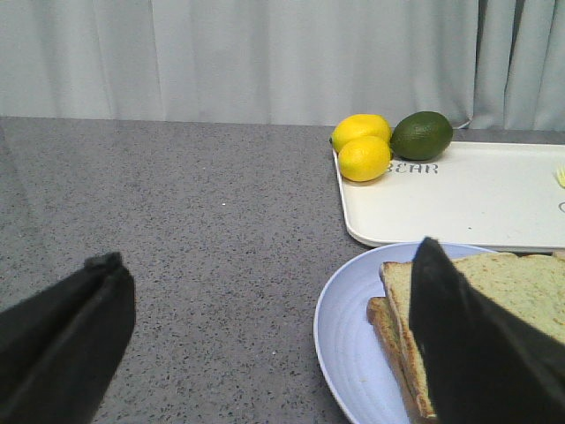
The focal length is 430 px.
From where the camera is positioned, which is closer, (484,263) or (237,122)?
(484,263)

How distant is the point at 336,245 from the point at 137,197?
0.817ft

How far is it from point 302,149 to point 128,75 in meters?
0.32

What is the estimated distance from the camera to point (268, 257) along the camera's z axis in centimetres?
42.4

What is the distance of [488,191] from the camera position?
0.55 m

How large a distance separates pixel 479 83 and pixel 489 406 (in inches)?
28.61

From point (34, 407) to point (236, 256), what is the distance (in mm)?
358

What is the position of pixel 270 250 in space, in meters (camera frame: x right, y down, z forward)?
(-0.013, 0.058, 0.434)

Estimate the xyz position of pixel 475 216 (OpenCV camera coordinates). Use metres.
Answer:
(0.216, 0.027, 0.490)

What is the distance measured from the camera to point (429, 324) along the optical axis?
0.10m

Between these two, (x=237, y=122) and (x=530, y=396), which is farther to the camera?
(x=237, y=122)

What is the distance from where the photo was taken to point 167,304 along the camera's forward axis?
365mm

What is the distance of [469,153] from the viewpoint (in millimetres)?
644

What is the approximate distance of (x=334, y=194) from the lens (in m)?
0.54

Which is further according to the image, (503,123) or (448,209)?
(503,123)

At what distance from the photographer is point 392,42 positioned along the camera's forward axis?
685mm

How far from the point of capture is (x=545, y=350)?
0.225 feet

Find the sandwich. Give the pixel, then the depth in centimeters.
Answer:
[521, 296], 29.0 centimeters

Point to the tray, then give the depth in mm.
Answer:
(459, 199), 526 mm
